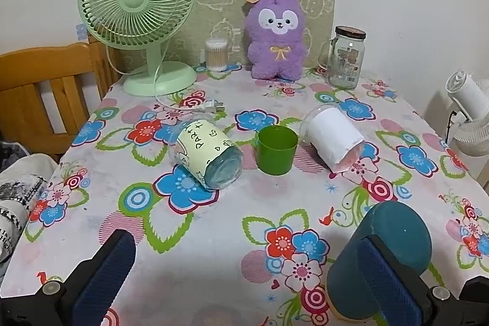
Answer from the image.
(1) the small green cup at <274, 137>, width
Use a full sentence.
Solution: The real width of the small green cup at <274, 137> is roughly 5 cm.
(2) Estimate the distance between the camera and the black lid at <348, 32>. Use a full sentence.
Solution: Along the camera's viewing axis, the black lid at <348, 32> is 51 cm out.
